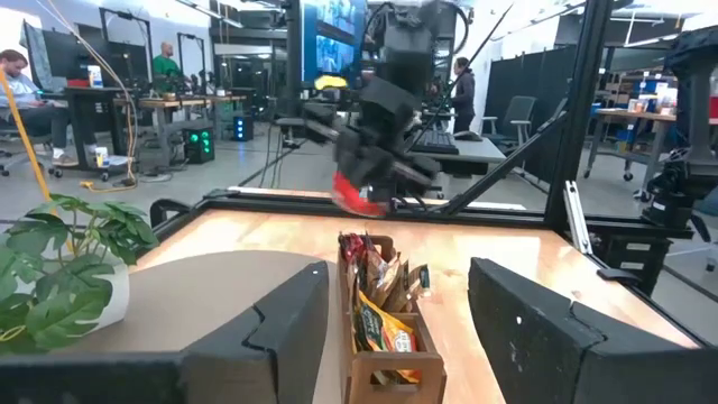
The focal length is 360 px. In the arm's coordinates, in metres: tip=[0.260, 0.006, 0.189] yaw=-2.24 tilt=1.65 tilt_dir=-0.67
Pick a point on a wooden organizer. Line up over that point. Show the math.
Wooden organizer: at (365, 363)
Spot straight below the gripper: below the picture
Offset right in the picture: about -0.002 m
Offset up in the picture: about 0.126 m
Picture right, in the arm's axes = (cos(yaw), sin(yaw)) = (cos(-2.24), sin(-2.24)) = (-0.620, -0.784)
Picture up, in the arm's axes = (-sin(yaw), cos(yaw)) = (0.784, -0.620)
Move = offset right * picture right + offset up * picture up = -0.002 * (-0.620, -0.784) + 0.126 * (0.784, -0.620) = (0.100, -0.077) m
Goal = tip + move = (0.260, 0.006) + (0.100, -0.077) = (0.360, -0.071) m
Distance to move = sqrt(0.100^2 + (-0.077)^2) = 0.126 m
Lined up before the move (within 0.02 m)? 0.126 >= 0.02, so no
